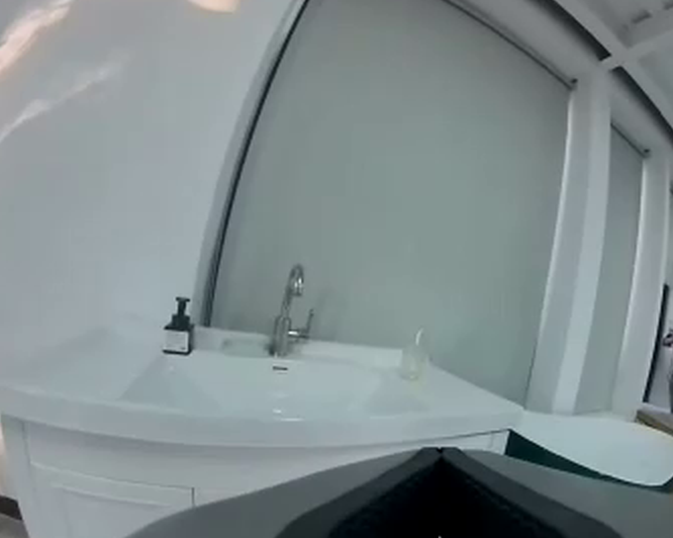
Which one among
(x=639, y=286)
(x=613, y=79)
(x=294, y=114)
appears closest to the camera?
(x=294, y=114)

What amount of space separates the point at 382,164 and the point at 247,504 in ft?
3.98

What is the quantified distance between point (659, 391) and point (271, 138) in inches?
122.89

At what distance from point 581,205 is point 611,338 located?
103.2 centimetres

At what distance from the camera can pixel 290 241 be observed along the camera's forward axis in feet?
3.60

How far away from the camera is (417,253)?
1.19 meters

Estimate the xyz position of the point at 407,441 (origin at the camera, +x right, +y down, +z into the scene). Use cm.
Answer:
(11.1, 30.8, 48.4)

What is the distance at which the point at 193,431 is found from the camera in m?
0.42

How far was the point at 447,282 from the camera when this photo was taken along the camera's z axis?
3.998 ft

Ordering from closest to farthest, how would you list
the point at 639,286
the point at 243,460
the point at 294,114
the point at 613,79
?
the point at 243,460
the point at 294,114
the point at 613,79
the point at 639,286

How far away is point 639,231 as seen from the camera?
5.056ft

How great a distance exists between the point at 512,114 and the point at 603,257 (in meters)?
1.09

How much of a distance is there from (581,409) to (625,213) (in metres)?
1.45

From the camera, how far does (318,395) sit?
828 mm

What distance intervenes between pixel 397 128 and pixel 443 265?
0.60 metres

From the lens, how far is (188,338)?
76.3 cm

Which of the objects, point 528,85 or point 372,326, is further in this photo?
point 528,85

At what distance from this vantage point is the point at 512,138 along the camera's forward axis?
130.5 centimetres

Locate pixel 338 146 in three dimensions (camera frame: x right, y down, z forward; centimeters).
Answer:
(-0.7, -45.6, 113.4)

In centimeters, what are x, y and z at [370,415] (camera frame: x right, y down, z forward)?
(4.8, 24.6, 48.1)

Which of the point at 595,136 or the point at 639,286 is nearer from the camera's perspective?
the point at 595,136

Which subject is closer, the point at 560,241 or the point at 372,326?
the point at 372,326

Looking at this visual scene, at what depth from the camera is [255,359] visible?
79.5 centimetres
